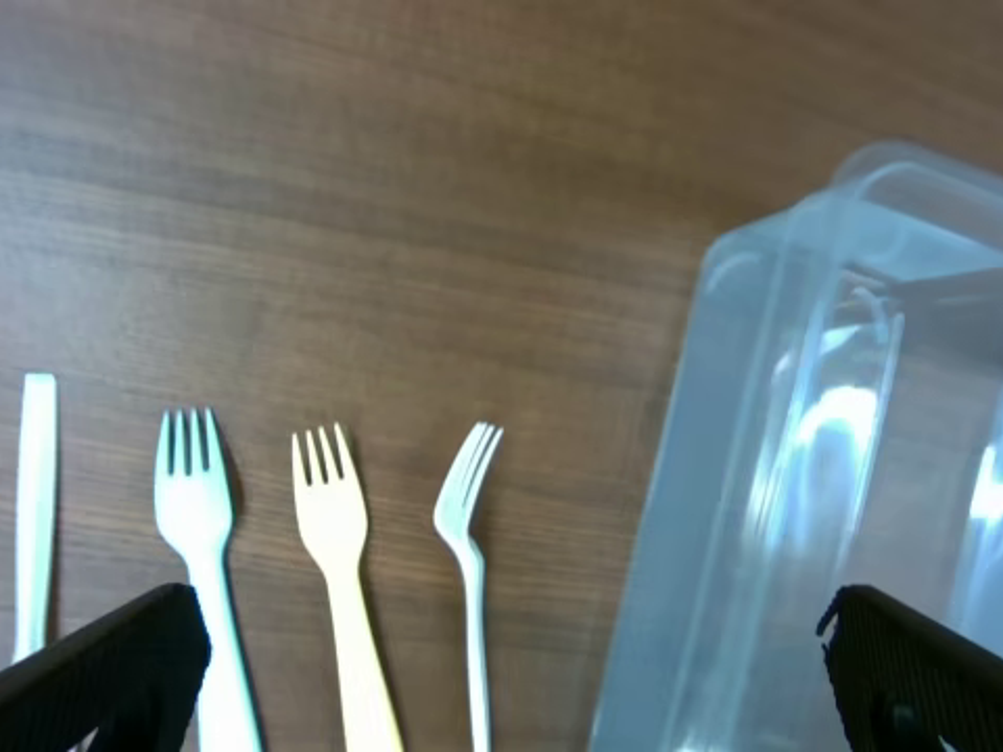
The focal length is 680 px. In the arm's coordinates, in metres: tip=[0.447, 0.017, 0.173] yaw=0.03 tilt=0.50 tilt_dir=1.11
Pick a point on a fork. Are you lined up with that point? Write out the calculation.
Fork: at (327, 491)
Where the gripper would land: (406, 451)
Error right in the picture ≈ -0.031 m
Error up in the picture ≈ -0.015 m
Picture right, in the arm's axes = (cos(yaw), sin(yaw)) = (cos(0.03), sin(0.03)) = (1.000, 0.030)
Picture up, in the arm's axes = (-sin(yaw), cos(yaw)) = (-0.030, 1.000)
Move = error right × picture right + error up × picture up = -0.031 × (1.000, 0.030) + (-0.015) × (-0.030, 1.000) = (-0.031, -0.016) m
Goal = tip + move = (0.447, 0.017) + (-0.031, -0.016) = (0.416, 0.001) m
Distance to move = √((-0.031)² + (-0.016)²) = 0.035 m
Lined up (within 0.02 m)? 0.035 ≥ 0.02, so no
